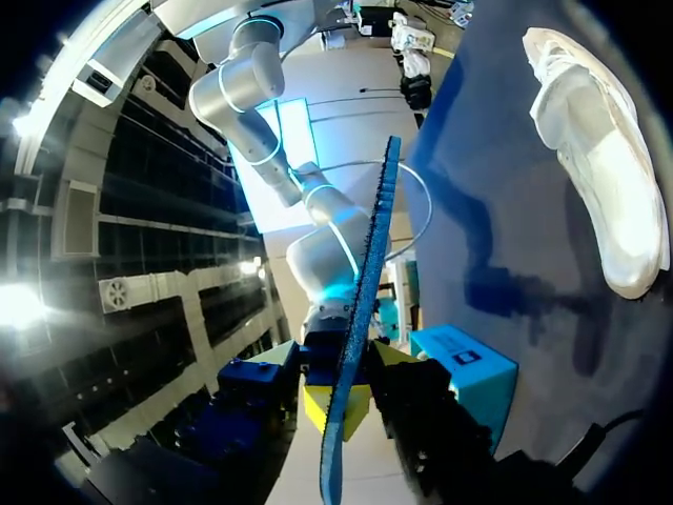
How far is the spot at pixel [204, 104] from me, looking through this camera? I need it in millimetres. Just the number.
288

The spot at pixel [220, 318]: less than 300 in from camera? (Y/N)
Y.

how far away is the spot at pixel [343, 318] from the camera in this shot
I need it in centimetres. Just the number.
26.0

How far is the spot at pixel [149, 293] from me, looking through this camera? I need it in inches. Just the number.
110.4

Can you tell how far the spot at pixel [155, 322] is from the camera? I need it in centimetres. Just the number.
279.1

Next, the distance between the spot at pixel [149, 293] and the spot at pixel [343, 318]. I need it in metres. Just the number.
4.103

